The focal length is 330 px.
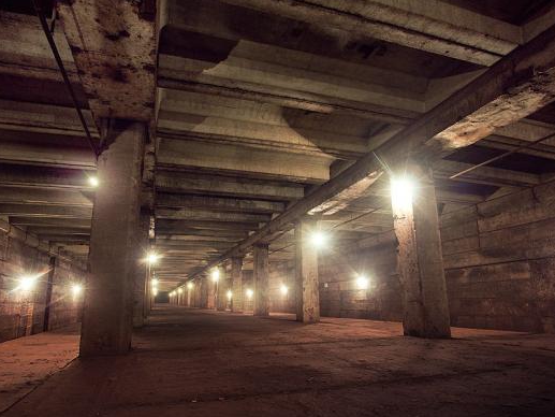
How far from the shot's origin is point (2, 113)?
506 cm

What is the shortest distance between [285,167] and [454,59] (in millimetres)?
4312

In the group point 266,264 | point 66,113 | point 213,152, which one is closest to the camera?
point 66,113

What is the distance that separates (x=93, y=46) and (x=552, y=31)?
18.1 ft

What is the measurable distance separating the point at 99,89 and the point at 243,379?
4.03 metres

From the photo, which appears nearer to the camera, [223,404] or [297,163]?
[223,404]

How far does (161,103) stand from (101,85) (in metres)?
1.67

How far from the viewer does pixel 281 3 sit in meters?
3.68

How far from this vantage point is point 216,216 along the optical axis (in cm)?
1194

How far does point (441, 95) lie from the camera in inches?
226

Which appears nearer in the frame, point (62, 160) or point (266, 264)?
point (62, 160)

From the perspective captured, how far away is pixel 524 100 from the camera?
15.9ft

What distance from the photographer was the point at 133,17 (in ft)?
11.0

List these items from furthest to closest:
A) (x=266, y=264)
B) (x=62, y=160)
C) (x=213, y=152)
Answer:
1. (x=266, y=264)
2. (x=213, y=152)
3. (x=62, y=160)

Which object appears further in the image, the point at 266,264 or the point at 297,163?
the point at 266,264

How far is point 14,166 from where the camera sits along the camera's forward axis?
7.00m

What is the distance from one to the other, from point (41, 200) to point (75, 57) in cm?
592

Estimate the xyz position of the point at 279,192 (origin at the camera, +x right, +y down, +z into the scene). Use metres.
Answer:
(0.05, -0.48, 10.29)

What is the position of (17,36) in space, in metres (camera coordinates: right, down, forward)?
(-3.15, -2.08, 3.91)

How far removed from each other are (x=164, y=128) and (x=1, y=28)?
2.60 metres

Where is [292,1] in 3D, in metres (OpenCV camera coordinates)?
(0.16, -2.29, 3.68)

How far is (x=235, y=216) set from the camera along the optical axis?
12.5 meters

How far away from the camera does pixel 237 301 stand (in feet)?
66.7
